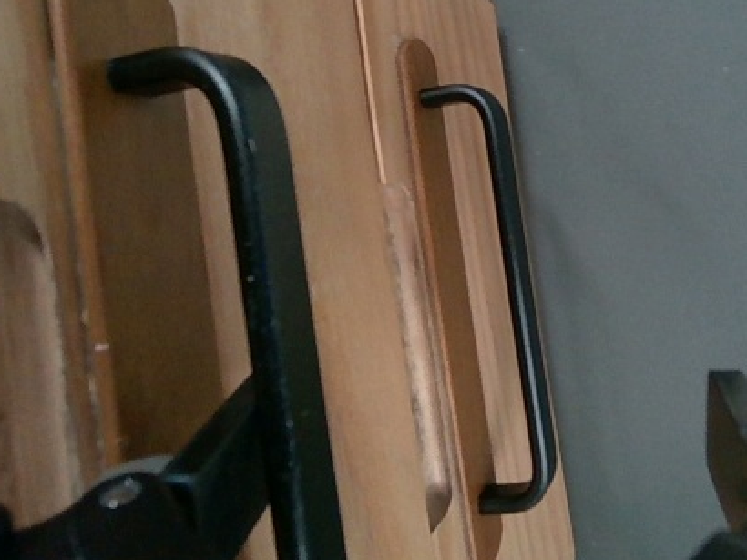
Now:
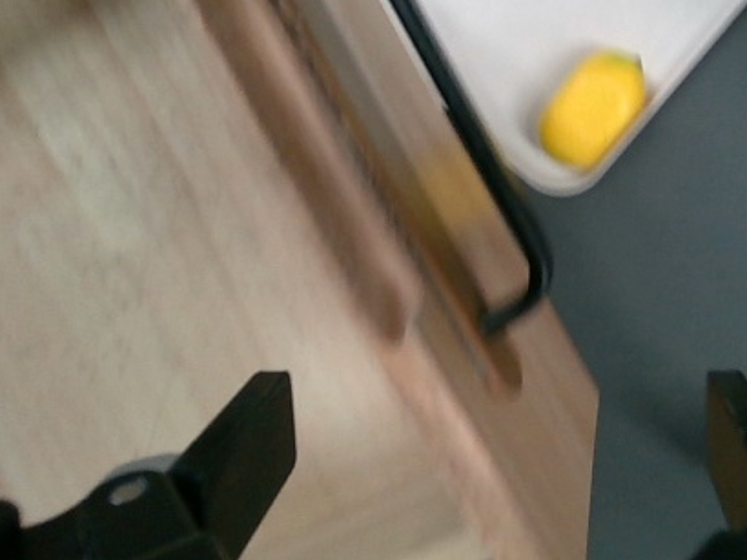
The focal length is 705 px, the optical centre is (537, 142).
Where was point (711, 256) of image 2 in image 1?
out of view
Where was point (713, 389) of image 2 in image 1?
on the gripper
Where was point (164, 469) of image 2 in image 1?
on the gripper
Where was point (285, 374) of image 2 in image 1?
on the gripper
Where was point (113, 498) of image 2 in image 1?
on the gripper
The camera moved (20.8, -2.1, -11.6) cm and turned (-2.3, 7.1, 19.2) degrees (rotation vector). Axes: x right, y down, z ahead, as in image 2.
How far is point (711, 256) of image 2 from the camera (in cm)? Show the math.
In image 1: out of view, so can't triangulate
Depth ≈ 47.7 cm
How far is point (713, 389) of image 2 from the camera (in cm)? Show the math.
In image 1: it moves with the camera, so can't triangulate
Depth ≈ 13.1 cm
